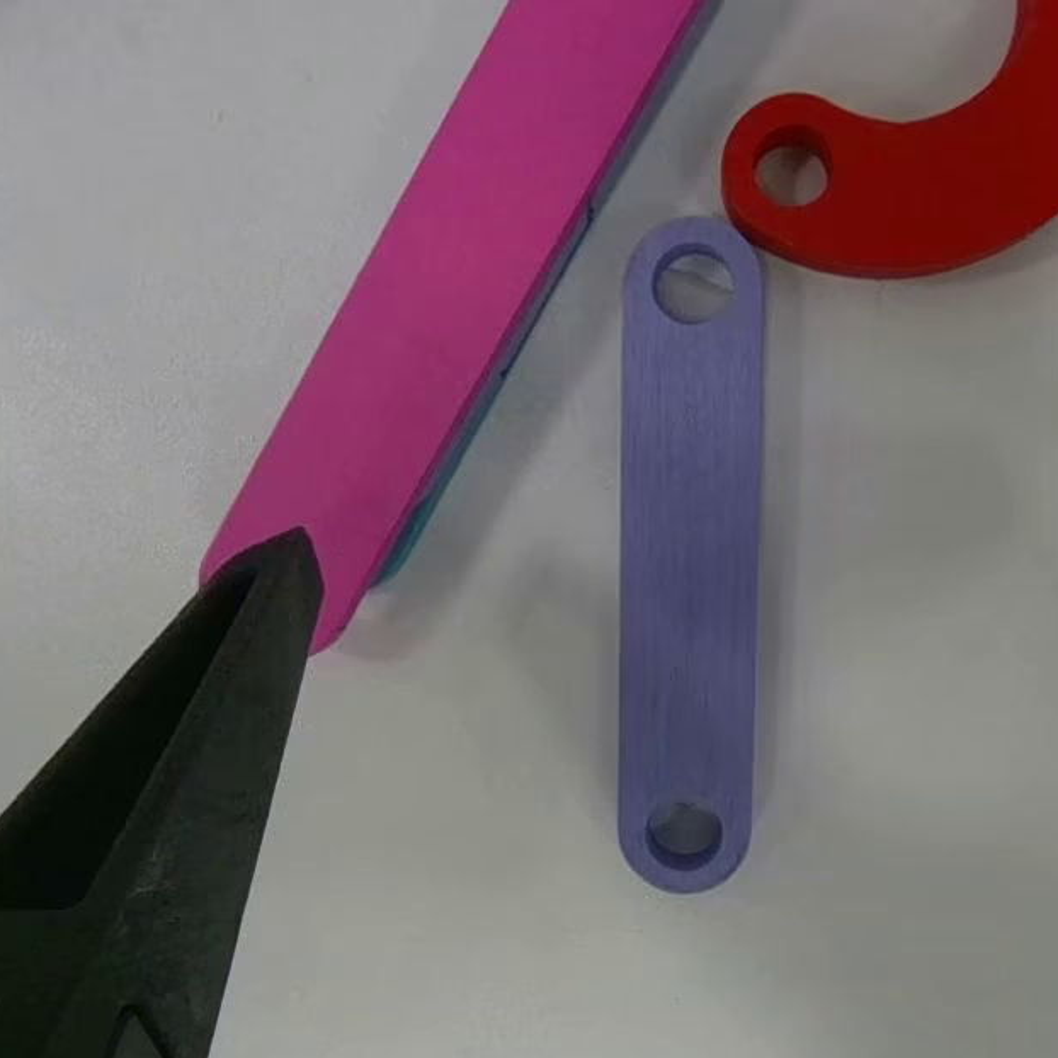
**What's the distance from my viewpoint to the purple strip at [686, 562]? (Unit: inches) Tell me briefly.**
The purple strip at [686, 562] has a depth from the camera of 5.7 inches.

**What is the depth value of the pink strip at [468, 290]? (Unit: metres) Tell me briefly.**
The camera sees the pink strip at [468, 290] at a depth of 0.137 metres.

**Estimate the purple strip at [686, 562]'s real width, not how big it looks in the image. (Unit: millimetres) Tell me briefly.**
Width-wise, the purple strip at [686, 562] comes in at 19 millimetres.

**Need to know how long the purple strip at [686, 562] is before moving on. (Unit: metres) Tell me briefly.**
Tip to tip, the purple strip at [686, 562] measures about 0.089 metres.

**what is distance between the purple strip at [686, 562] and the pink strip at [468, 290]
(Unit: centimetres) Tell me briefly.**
Straight-line distance, the purple strip at [686, 562] to the pink strip at [468, 290]: 4.4 centimetres.

